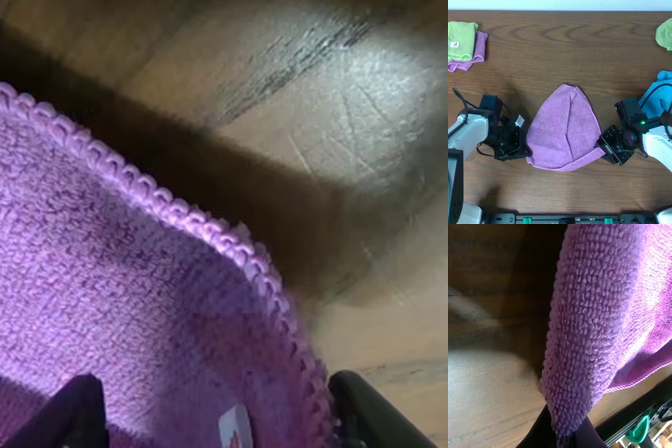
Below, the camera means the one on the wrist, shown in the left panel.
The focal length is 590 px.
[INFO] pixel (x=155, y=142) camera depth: 9 centimetres
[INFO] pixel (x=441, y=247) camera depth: 9 centimetres
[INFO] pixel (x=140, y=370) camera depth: 13 centimetres
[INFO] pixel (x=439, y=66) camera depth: 7 centimetres
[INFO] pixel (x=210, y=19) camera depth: 7 centimetres
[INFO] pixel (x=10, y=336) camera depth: 14 centimetres
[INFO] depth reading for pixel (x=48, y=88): 8 centimetres
